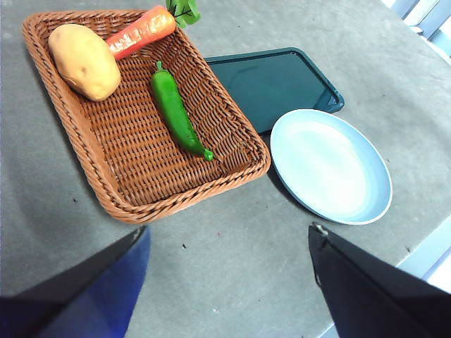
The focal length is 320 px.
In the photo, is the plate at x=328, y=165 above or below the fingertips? above
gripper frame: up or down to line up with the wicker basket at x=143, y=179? down
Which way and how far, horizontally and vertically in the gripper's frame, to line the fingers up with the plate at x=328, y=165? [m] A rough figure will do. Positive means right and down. +0.15, +0.09
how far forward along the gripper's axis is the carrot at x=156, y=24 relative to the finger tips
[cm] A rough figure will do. 34
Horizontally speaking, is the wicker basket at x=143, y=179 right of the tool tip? no
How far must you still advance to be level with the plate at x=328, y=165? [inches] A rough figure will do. 14
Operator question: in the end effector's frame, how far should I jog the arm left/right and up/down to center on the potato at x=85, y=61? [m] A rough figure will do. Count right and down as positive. -0.16, -0.06
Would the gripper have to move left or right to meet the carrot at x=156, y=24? left
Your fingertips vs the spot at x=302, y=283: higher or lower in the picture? higher
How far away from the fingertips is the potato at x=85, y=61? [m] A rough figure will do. 0.30
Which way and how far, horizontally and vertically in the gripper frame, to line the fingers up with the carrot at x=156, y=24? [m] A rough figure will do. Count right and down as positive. -0.10, -0.10
